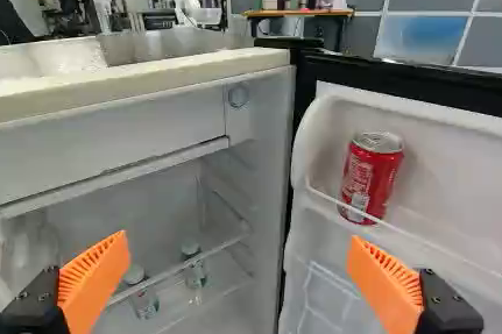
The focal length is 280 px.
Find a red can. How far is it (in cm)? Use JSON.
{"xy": [372, 176], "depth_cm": 29.8}
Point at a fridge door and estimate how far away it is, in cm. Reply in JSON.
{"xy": [452, 161], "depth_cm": 28.6}
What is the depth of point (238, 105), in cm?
47.0
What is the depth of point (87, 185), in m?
0.383
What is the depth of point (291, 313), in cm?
52.0
